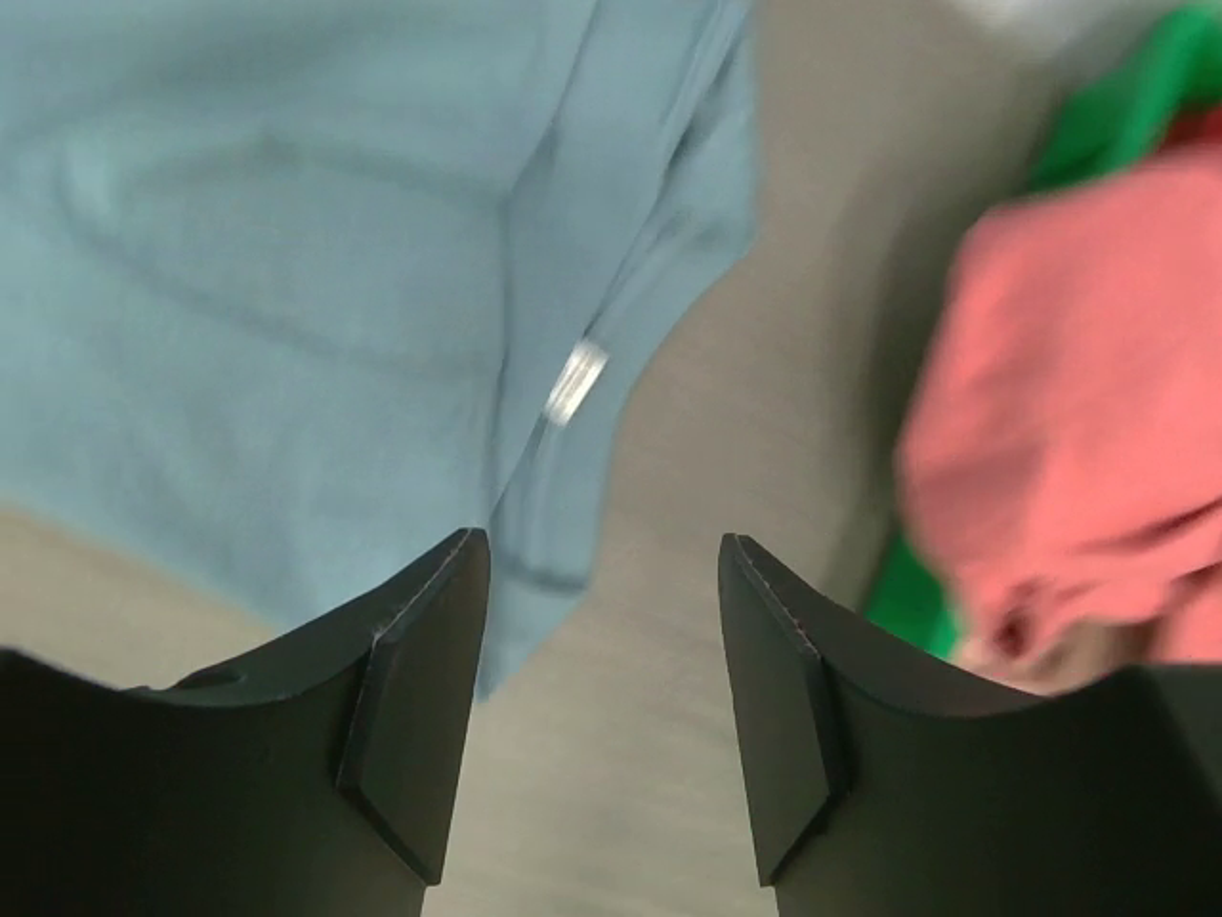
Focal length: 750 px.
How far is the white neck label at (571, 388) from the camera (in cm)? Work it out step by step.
Physical span: about 3.5 cm
Edges: (552, 423), (597, 343)
Span in the image = sqrt((597 - 552)^2 + (423 - 343)^2) = 92 px
Depth = focal length * physical span / span in the image = 750 * 3.5 / 92 = 28.5 cm
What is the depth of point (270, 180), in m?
0.255
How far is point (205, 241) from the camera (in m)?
0.251
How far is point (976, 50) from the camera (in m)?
0.325
